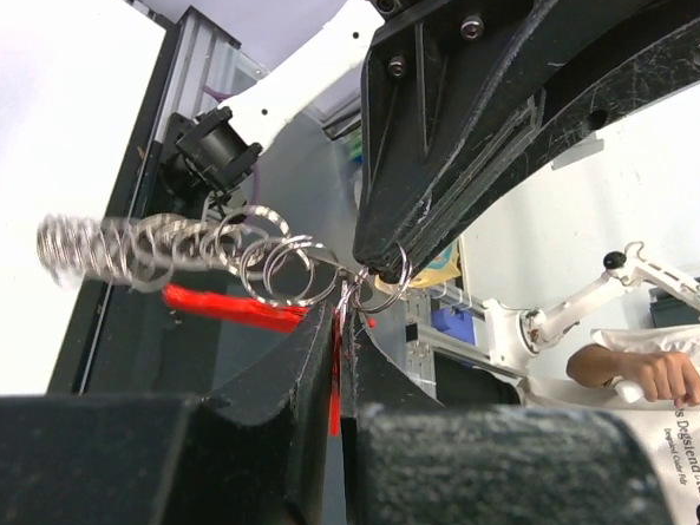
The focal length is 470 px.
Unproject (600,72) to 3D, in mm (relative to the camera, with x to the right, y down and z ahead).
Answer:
(70, -53, 127)

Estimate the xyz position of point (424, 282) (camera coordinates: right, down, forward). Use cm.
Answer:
(12.4, 3.3, 77.4)

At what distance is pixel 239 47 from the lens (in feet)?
2.495

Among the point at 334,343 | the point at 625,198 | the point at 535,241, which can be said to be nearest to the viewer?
the point at 334,343

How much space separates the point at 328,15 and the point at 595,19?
676mm

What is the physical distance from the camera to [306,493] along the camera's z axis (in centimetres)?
7.0

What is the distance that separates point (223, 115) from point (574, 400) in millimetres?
934

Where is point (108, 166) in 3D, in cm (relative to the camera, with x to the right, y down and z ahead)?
(-28.0, -11.0, 53.4)

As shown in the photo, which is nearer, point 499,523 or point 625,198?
point 499,523

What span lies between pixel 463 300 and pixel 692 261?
4.765ft

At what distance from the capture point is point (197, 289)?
564mm

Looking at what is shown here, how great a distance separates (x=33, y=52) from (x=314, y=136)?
0.432 metres

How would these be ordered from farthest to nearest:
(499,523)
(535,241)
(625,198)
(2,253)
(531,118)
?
(535,241), (625,198), (2,253), (531,118), (499,523)

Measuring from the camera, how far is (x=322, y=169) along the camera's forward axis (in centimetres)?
82.3

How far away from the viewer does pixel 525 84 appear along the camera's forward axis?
12.5cm

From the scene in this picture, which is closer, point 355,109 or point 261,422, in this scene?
point 261,422

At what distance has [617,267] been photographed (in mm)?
859

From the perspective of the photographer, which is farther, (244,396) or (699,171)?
(699,171)

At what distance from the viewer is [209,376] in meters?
0.540

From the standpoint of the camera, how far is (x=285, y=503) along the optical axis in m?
0.062

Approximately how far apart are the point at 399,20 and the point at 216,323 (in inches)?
18.93

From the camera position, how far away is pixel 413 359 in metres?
0.839

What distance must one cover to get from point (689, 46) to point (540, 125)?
0.041 meters
